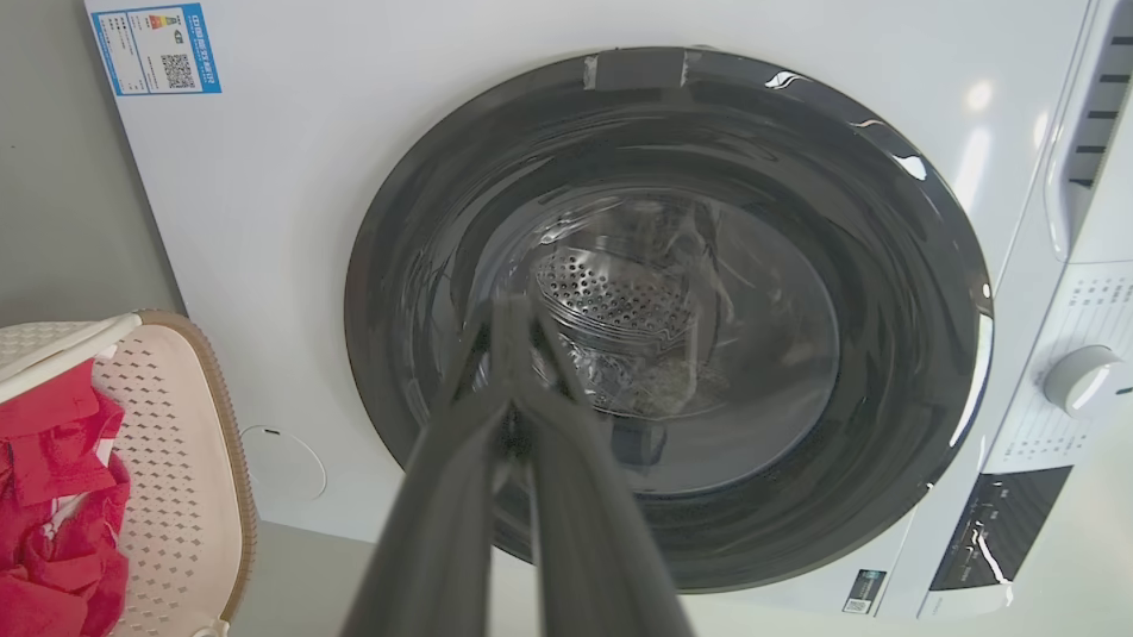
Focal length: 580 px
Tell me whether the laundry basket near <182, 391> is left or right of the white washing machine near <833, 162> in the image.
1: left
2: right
1
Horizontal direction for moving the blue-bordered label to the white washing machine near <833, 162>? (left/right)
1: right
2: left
1
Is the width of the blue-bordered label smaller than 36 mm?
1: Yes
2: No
2
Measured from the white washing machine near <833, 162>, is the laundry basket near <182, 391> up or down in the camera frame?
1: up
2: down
2
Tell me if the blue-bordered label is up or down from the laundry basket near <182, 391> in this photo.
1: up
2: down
1
